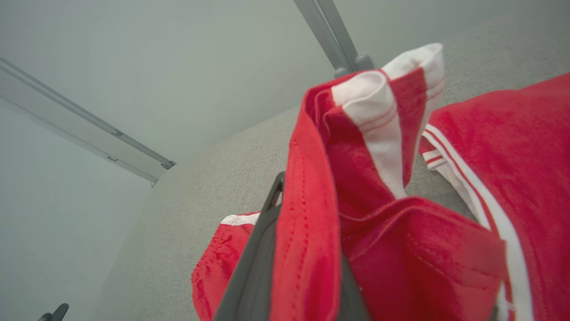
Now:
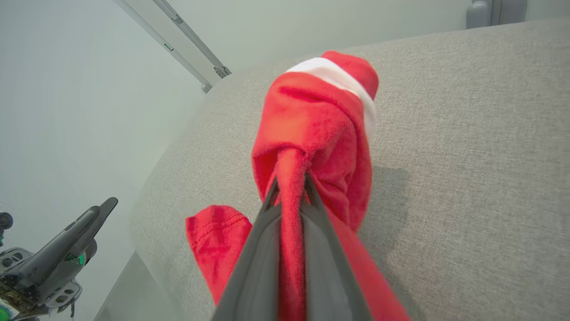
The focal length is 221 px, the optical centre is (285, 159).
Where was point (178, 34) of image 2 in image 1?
[120, 145]
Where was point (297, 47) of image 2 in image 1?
[226, 131]
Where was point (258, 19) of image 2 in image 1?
[187, 118]
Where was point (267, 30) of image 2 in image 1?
[197, 124]
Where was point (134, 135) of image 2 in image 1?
[84, 250]
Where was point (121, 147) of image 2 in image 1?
[70, 267]
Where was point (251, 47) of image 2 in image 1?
[188, 140]
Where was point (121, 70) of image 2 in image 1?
[65, 190]
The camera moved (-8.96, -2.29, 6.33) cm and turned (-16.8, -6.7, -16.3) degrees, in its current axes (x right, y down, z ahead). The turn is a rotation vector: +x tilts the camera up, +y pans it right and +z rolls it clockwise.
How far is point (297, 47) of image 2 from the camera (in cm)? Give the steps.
In image 1: (226, 131)
Lens distortion: small
With the camera's turn undone = (226, 131) rotated by (16.8, 6.7, 16.3) degrees = (269, 49)
Disparity in x = 269 - 297 = -28 px
Pixels from centre = 269 - 285 = -16 px
Depth = (focal length * move right - pixels from centre * move ahead) / disparity = (221 * (-8.96) - (-16) * 6.33) / (-28) = (-1980.16 - (-101.28)) / (-28) = -1878.88 / (-28) = 67.1 cm
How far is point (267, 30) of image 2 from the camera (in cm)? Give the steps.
In image 1: (197, 124)
Lens distortion: small
With the camera's turn undone = (197, 124) rotated by (16.8, 6.7, 16.3) degrees = (241, 33)
Disparity in x = 241 - 267 = -26 px
Pixels from centre = 241 - 285 = -44 px
Depth = (focal length * move right - pixels from centre * move ahead) / disparity = (221 * (-8.96) - (-44) * 6.33) / (-26) = (-1980.16 - (-278.52)) / (-26) = -1701.64 / (-26) = 65.4 cm
